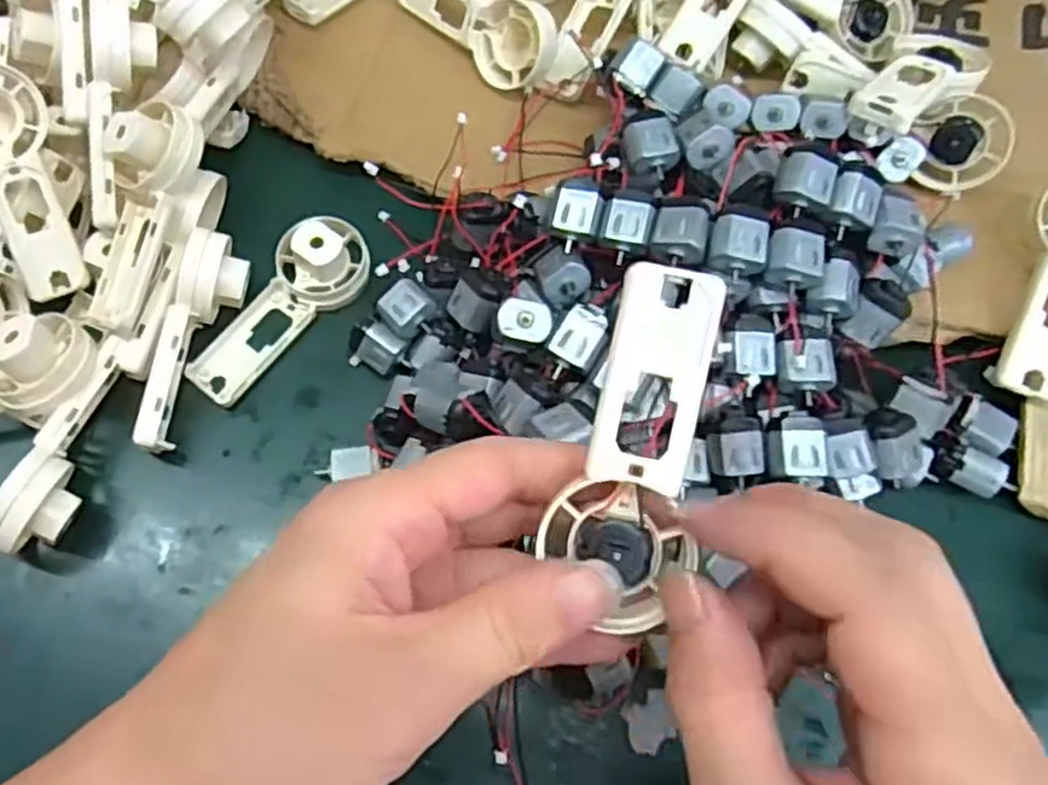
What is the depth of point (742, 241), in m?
0.284
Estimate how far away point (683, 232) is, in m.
0.291
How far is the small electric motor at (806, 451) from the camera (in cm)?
28.2
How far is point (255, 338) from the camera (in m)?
0.328
